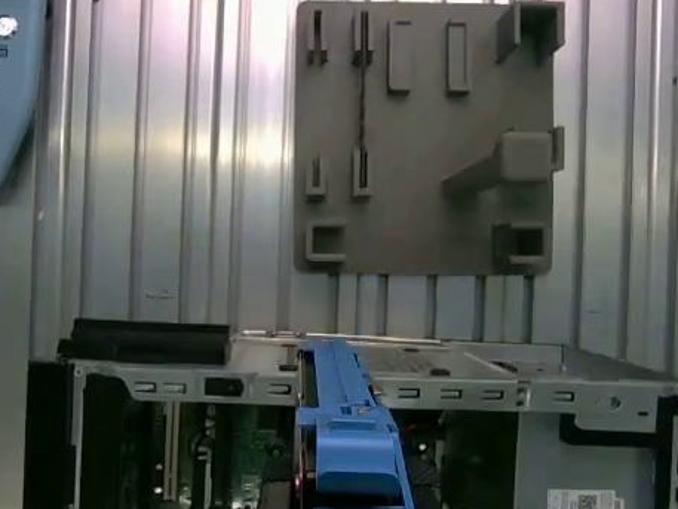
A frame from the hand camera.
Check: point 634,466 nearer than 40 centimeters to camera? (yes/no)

yes

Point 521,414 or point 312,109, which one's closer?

point 521,414

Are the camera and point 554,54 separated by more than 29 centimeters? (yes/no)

yes

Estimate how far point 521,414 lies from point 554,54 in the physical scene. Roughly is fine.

approximately 31 centimeters

